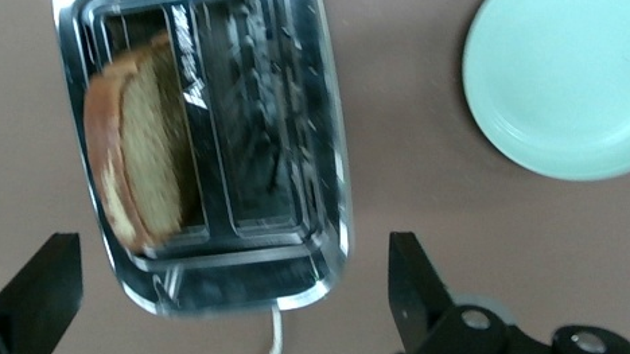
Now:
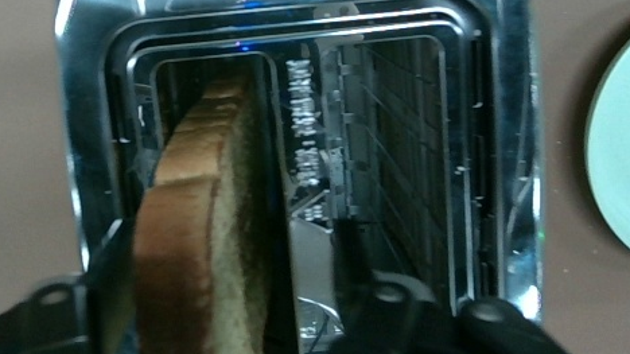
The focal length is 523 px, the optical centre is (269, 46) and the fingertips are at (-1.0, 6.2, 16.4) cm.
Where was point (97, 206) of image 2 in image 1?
[80, 97]
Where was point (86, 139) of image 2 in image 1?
[71, 59]
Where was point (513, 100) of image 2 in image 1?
[300, 24]
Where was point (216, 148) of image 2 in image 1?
[137, 59]
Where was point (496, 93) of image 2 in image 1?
[290, 21]
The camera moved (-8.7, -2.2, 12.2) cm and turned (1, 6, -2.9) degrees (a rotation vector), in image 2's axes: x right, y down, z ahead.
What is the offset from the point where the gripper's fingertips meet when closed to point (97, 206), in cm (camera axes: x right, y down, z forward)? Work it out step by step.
Match in image 1: (80, 97)
Lens distortion: small
Without the rotation = (80, 97) rotated by (-1, -6, 2.9) degrees = (12, 97)
Disparity in y = 97 - 206 = -109 px
Pixels from centre = 97 - 46 = 51 px
Depth = (focal length * move down - pixels from centre * move ahead) / disparity = (523 * (-2.2) - 51 * 12.2) / (-109) = (-1150.6 - 622.2) / (-109) = -1772.8 / (-109) = 16.3 cm
Right of the camera = (x - centre x) * depth / focal length = (97 - 269) * 16.3 / 523 = -5.4 cm
Down from the camera = (y - centre y) * depth / focal length = (206 - 46) * 16.3 / 523 = 5.0 cm
From the fingertips = (right, down, depth) - fingertips = (-5.4, 5.0, 16.3) - (-1.0, 6.2, 16.4) = (-4.4, -1.2, -0.1) cm
Would the fingertips close on that exact spot? maybe
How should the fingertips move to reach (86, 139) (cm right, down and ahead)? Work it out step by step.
Match in image 1: (71, 59)
Lens distortion: small
Without the rotation = (71, 59) rotated by (-1, -6, 2.9) degrees = (5, 57)
Disparity in y = 57 - 139 = -82 px
Pixels from centre = 57 - 46 = 11 px
Depth = (focal length * move down - pixels from centre * move ahead) / disparity = (523 * (-2.2) - 11 * 12.2) / (-82) = (-1150.6 - 134.2) / (-82) = -1284.8 / (-82) = 15.7 cm
Right of the camera = (x - centre x) * depth / focal length = (86 - 269) * 15.7 / 523 = -5.5 cm
Down from the camera = (y - centre y) * depth / focal length = (139 - 46) * 15.7 / 523 = 2.8 cm
From the fingertips = (right, down, depth) - fingertips = (-5.5, 2.8, 15.7) - (-1.0, 6.2, 16.4) = (-4.5, -3.4, -0.7) cm
Would the fingertips close on that exact spot? no
